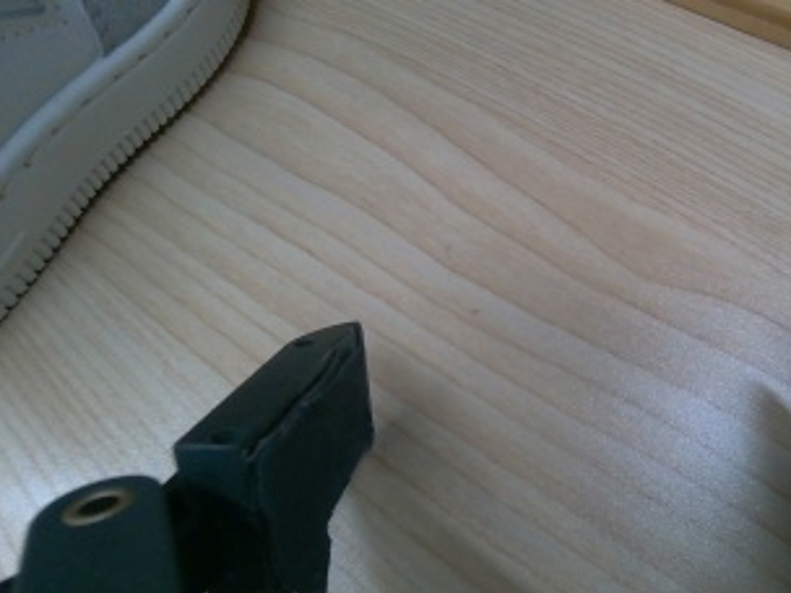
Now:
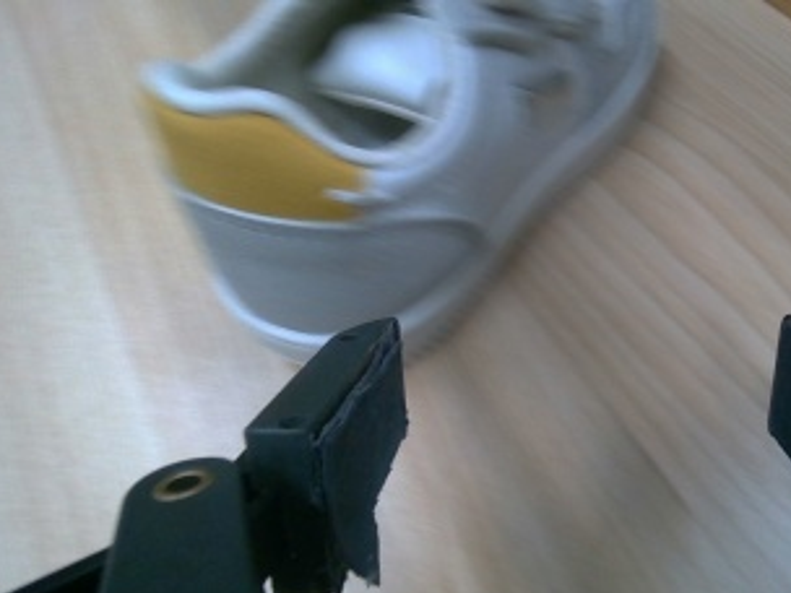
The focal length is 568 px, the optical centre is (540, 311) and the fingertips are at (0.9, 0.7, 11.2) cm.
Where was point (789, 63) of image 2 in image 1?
out of view
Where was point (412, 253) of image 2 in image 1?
out of view
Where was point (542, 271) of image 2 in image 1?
[125, 232]
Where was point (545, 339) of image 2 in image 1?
[129, 307]
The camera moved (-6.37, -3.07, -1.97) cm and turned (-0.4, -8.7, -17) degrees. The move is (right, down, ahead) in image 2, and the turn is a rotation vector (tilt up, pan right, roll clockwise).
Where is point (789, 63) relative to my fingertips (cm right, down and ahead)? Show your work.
Same point in image 1: out of view, so can't triangulate
Depth by eye ≈ 20.0 cm
Right of the camera = (x - centre x) * depth / focal length = (789 - 540) * 20.0 / 568 = 8.8 cm
Down from the camera = (y - centre y) * depth / focal length = (63 - 311) * 20.0 / 568 = -8.7 cm
From the fingertips = (right, down, depth) - fingertips = (8.8, -8.7, 20.0) - (0.9, 0.7, 11.2) = (7.9, -9.4, 8.8) cm
Between the fingers? no
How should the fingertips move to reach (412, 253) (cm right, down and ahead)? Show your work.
Same point in image 1: out of view, so can't triangulate
Depth by eye ≈ 13.4 cm
Right of the camera = (x - centre x) * depth / focal length = (412 - 540) * 13.4 / 568 = -3.0 cm
Down from the camera = (y - centre y) * depth / focal length = (253 - 311) * 13.4 / 568 = -1.4 cm
From the fingertips = (right, down, depth) - fingertips = (-3.0, -1.4, 13.4) - (0.9, 0.7, 11.2) = (-3.9, -2.1, 2.2) cm
Between the fingers? no
